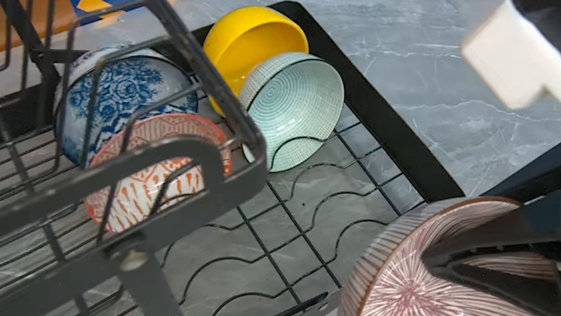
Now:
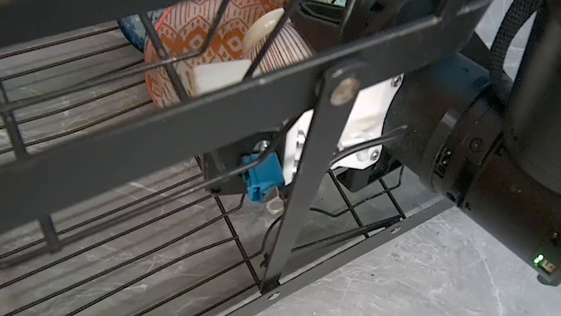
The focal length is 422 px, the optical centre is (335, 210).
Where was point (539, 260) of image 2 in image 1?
moved
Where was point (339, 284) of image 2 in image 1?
out of view
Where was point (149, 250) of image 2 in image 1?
out of view
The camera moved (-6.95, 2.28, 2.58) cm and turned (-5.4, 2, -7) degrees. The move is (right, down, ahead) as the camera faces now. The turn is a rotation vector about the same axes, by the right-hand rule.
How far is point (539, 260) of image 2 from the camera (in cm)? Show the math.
Same point in image 1: it moved, so can't triangulate
Depth by eye ≈ 18.1 cm
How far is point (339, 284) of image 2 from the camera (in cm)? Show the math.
Same point in image 1: out of view, so can't triangulate
Depth by eye ≈ 33.8 cm
